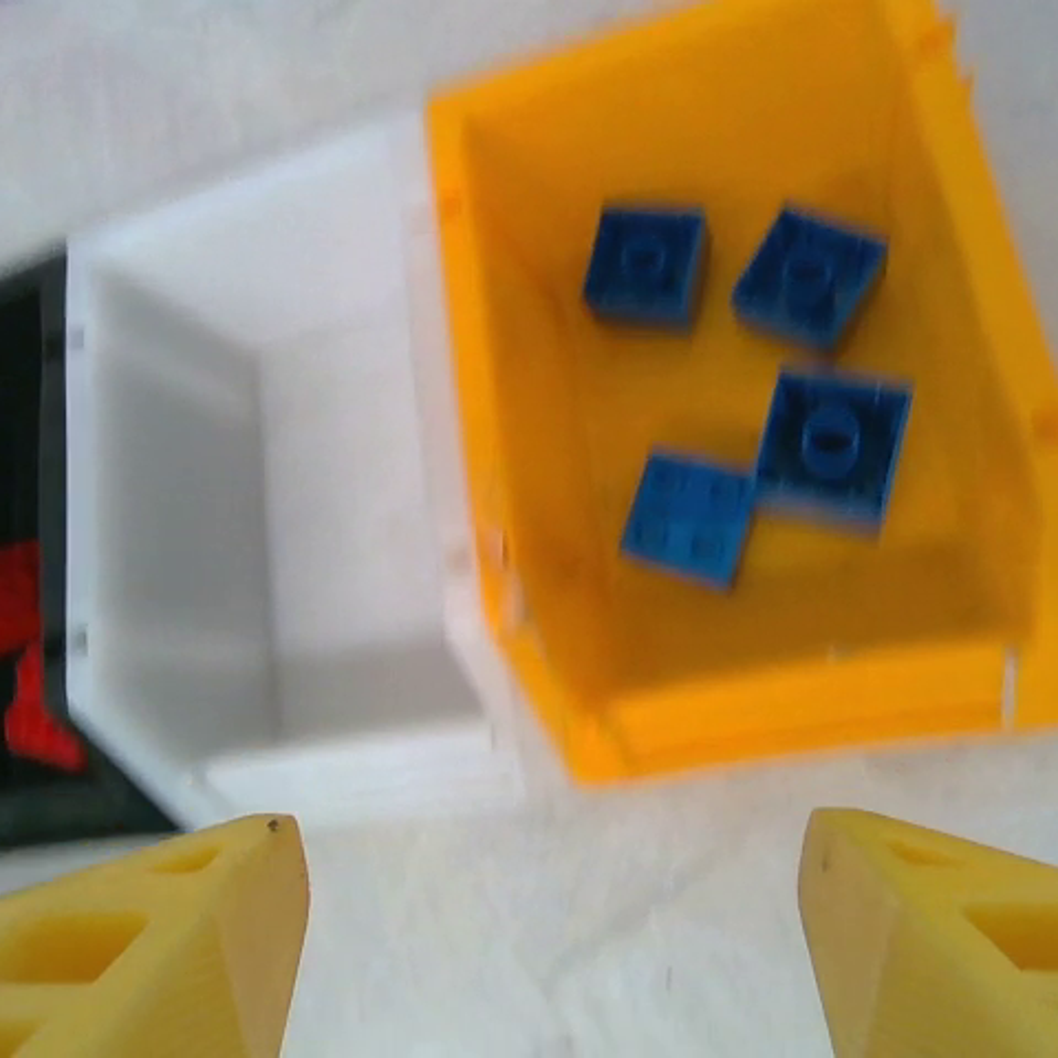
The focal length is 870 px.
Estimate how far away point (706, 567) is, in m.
0.23
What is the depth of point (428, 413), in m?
0.21
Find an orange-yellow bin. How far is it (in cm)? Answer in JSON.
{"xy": [602, 395], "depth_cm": 27.1}
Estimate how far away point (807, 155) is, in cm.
24.7
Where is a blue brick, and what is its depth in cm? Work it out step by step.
Location: (807, 281)
Edges: (783, 339), (833, 221)
Size in pixels = √((833 − 783)² + (339 − 221)²) = 128 px
Actual size ≈ 3.4 cm
Depth = focal length × actual size / size in pixels = 870 × 3.4 / 128 = 23.1 cm
